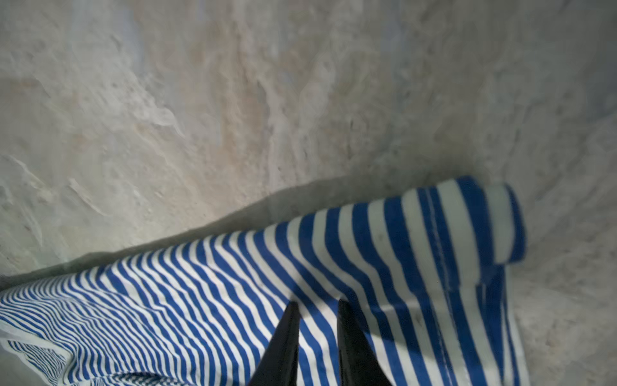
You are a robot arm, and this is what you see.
Prompt: Tell me the distance between the camera and the spot at (263, 114). Report lengths in inches.
Response: Roughly 2.9 inches from the viewpoint.

Prompt: Tell me how far into the scene the spot at (533, 19) sits, measured from the camera. Report lengths in inches.
Response: It's 1.9 inches away.

Prompt: Report the depth value at the spot at (380, 149). Report lengths in inches.
Response: It's 2.7 inches away.

Prompt: Compare the depth of the spot at (232, 291) and the spot at (357, 81); which is closer to the camera?
Response: The nearer one is the spot at (357, 81).

Prompt: What's the z-distance of the spot at (333, 170) from the camera? Report lengths in inches.
Response: Roughly 2.9 inches.

